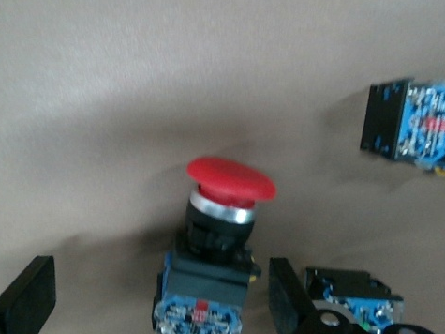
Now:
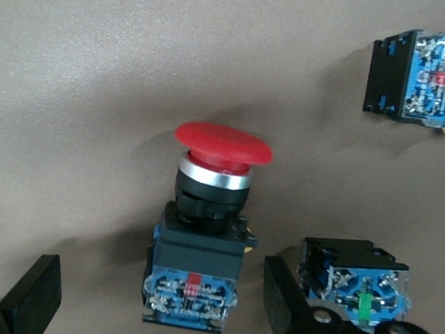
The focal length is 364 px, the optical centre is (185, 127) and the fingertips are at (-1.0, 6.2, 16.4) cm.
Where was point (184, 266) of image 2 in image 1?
[193, 293]
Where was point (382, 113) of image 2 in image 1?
[378, 152]
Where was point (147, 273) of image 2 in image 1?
[157, 299]
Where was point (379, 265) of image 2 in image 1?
[376, 295]
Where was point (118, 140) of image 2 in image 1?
[131, 166]
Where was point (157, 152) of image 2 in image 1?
[167, 176]
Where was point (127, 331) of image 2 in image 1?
out of view
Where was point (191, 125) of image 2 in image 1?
[201, 161]
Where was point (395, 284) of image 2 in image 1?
[391, 315]
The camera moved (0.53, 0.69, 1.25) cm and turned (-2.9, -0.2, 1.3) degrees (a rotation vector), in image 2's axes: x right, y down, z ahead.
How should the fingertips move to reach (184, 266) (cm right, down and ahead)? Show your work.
In image 1: (193, 293)
Lens distortion: small, but there's too little parallax to triangulate reliably
Depth: about 13.7 cm
Right of the camera = (x - centre x) * depth / focal length = (184 - 185) * 13.7 / 364 = 0.0 cm
Down from the camera = (y - centre y) * depth / focal length = (266 - 127) * 13.7 / 364 = 5.2 cm
From the fingertips = (right, down, depth) - fingertips = (0.0, 5.2, 13.7) - (-1.0, 6.2, 16.4) = (1.0, -1.0, -2.7) cm
Between the fingers? maybe
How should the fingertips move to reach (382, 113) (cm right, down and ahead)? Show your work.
In image 1: (378, 152)
Lens distortion: small
Without the rotation = (378, 152) rotated by (2.9, 0.2, -1.3) degrees = (380, 129)
Disparity in y = 129 - 113 = 16 px
Pixels from centre = 129 - 127 = 2 px
Depth = (focal length * move down - pixels from centre * move ahead) / disparity = (364 * 0.69 - 2 * 1.25) / 16 = (251.16 - 2.5) / 16 = 248.66 / 16 = 15.5 cm
Right of the camera = (x - centre x) * depth / focal length = (382 - 185) * 15.5 / 364 = 8.4 cm
Down from the camera = (y - centre y) * depth / focal length = (113 - 127) * 15.5 / 364 = -0.6 cm
From the fingertips = (right, down, depth) - fingertips = (8.4, -0.6, 15.5) - (-1.0, 6.2, 16.4) = (9.4, -6.8, -0.9) cm
Between the fingers? no
